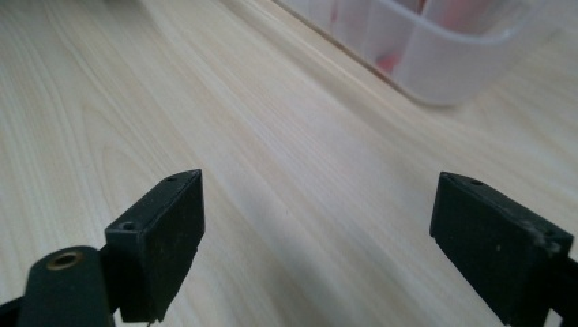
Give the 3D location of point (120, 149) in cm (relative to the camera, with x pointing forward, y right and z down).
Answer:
(16.7, -9.5, -0.8)

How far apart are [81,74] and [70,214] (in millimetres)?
108

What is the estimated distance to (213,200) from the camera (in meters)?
0.146

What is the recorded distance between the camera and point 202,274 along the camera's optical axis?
0.129 meters

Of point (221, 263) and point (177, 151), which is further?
point (177, 151)

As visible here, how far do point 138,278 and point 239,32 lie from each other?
0.630ft

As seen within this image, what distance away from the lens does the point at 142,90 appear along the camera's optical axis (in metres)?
0.190

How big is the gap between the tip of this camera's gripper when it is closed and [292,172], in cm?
4.0

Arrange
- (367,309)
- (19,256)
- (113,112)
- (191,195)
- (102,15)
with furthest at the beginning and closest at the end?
1. (102,15)
2. (113,112)
3. (19,256)
4. (367,309)
5. (191,195)

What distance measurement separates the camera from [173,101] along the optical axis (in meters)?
0.182

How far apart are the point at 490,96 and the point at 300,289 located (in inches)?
5.85

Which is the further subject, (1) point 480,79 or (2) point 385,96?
(2) point 385,96

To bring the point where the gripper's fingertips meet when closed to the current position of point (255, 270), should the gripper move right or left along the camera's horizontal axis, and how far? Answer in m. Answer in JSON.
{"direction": "left", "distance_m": 0.023}

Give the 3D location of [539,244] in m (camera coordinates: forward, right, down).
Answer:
(0.059, 0.050, 0.016)

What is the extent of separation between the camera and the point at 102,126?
0.581 feet

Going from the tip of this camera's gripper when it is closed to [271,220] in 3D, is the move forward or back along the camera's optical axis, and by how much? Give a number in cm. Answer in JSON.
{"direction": "forward", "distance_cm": 2.7}

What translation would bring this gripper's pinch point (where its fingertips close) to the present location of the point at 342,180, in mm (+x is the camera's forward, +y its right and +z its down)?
(34, 18, 2)

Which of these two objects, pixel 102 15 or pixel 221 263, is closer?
pixel 221 263

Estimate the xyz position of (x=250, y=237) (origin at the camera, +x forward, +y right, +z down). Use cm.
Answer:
(13.6, -1.8, 3.4)

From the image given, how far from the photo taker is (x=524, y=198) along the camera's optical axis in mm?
136

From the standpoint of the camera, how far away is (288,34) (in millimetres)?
206

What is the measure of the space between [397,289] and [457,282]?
2.5cm

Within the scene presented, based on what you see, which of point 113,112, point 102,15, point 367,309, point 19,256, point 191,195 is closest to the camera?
point 191,195

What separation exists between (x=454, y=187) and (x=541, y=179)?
95 millimetres

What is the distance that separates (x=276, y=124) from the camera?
6.59 inches

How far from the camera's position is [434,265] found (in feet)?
0.407

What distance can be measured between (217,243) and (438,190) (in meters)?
0.095
